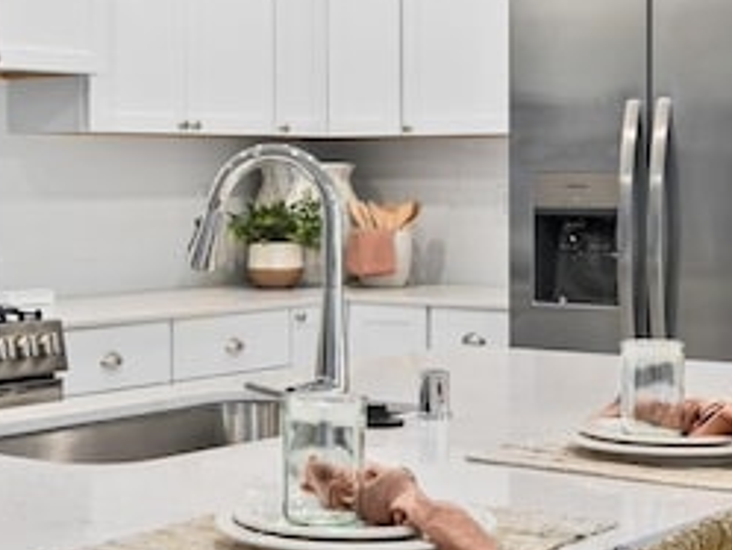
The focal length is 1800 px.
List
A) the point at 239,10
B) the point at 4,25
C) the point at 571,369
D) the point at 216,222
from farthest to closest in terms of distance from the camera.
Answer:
the point at 239,10 > the point at 4,25 > the point at 571,369 > the point at 216,222

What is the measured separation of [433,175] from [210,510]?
13.7 ft

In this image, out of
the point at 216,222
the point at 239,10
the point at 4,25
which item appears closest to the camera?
the point at 216,222

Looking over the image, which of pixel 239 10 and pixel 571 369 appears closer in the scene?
pixel 571 369

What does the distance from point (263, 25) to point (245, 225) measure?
0.64 m

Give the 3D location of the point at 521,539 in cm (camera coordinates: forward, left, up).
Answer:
(175, -15, -25)

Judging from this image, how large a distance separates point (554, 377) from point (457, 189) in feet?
9.30

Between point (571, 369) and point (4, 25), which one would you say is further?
point (4, 25)

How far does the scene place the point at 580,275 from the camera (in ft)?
15.8

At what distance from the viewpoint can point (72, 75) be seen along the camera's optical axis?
4.89 metres

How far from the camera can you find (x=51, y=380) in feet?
14.3

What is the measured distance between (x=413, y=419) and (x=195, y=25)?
9.36 ft

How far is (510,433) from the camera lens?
251 centimetres

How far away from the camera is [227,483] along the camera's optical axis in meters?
2.11

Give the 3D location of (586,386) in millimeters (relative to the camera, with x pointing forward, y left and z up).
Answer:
(3061, -369, -186)

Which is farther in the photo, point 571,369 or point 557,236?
point 557,236

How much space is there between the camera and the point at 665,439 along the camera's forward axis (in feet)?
7.43

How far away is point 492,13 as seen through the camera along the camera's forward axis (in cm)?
543

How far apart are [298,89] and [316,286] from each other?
65 cm

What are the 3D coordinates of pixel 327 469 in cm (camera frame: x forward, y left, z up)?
(174, 4, -19)

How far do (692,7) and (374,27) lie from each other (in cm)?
138

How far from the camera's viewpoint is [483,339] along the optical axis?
5185mm

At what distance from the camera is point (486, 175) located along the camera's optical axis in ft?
19.4
